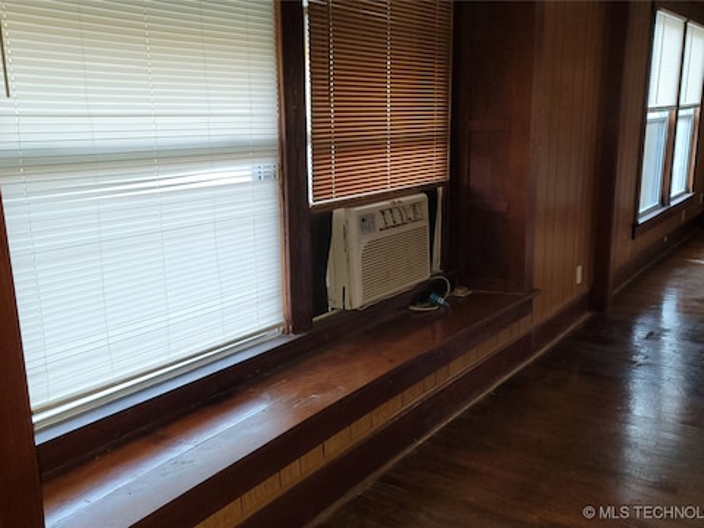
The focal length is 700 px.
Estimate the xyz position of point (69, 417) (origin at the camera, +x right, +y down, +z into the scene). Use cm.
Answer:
(-75, 41, 185)

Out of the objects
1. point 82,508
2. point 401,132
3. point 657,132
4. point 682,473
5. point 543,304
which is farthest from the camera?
point 657,132

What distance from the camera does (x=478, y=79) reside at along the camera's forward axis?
3409mm

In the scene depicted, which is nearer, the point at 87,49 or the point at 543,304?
the point at 87,49

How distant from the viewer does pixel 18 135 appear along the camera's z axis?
1.61 m

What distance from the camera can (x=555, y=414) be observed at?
303 centimetres

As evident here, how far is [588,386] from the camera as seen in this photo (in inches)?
131

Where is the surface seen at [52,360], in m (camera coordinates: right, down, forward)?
(-0.76, 0.24, 1.76)

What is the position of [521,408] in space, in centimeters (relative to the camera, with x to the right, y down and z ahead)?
(75, 64, 311)

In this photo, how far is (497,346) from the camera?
11.2ft

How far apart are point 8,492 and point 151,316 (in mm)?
764

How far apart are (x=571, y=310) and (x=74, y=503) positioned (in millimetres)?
3268

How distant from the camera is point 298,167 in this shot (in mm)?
2473

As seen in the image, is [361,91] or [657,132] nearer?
[361,91]

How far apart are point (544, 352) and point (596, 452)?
116cm

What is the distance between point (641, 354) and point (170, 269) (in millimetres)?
2716

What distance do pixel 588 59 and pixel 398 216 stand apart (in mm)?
1863

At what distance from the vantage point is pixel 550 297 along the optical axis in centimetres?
398

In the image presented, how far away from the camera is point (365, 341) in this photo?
9.28ft

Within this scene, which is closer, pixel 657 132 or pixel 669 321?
pixel 669 321

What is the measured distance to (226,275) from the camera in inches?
89.9

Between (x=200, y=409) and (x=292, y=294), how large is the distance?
575mm

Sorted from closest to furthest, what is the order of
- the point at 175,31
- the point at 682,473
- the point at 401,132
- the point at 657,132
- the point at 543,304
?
the point at 175,31
the point at 682,473
the point at 401,132
the point at 543,304
the point at 657,132
